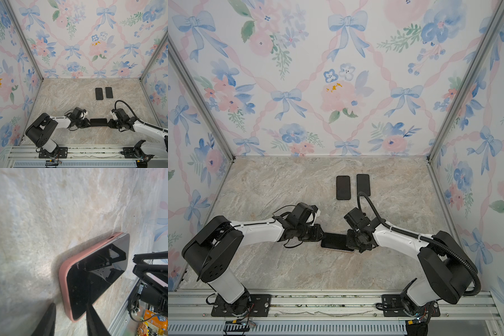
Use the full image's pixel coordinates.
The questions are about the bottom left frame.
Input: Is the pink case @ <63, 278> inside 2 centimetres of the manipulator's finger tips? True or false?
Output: false
